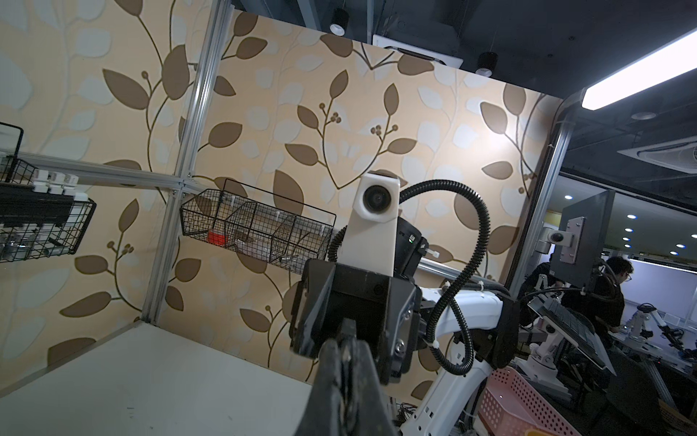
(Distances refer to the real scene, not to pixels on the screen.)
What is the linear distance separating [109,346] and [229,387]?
12.79 inches

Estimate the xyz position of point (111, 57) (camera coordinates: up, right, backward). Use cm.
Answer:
(31.0, -49.2, -50.3)

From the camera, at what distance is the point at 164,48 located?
0.608 metres

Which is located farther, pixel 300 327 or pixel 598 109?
pixel 598 109

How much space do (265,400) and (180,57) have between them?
87.1 centimetres

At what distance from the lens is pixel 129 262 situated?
0.675 meters

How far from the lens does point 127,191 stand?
613 mm

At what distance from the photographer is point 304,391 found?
0.667 metres

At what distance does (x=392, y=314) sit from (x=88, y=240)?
29.37 inches

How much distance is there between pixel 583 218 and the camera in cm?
61.4

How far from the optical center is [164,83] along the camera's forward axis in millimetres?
633

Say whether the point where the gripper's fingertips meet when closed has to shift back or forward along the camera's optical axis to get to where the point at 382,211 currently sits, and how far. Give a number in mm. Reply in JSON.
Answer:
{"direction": "forward", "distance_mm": 99}

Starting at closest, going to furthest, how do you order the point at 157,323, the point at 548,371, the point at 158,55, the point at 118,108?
the point at 118,108, the point at 158,55, the point at 157,323, the point at 548,371

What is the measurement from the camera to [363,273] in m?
0.190

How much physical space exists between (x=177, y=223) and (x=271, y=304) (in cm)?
38.4

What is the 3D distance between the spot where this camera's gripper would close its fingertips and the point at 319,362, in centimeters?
1.4

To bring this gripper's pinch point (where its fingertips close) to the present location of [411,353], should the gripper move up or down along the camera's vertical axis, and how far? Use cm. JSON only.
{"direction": "down", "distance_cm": 4.2}

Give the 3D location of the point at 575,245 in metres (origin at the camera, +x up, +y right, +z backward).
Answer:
(-0.065, 0.583, -0.618)

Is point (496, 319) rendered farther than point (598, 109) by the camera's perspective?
No

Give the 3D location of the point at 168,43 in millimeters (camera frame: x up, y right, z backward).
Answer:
(412, -454, -612)

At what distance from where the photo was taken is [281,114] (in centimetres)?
74.2

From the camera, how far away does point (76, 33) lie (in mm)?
443

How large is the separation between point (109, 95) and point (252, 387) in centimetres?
71.6

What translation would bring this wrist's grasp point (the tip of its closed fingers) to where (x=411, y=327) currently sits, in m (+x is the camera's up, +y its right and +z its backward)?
(-0.022, 0.047, -0.079)

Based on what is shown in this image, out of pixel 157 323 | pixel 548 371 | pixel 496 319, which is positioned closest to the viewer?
pixel 496 319

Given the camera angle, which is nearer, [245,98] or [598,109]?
[598,109]

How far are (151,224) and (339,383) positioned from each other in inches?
33.85
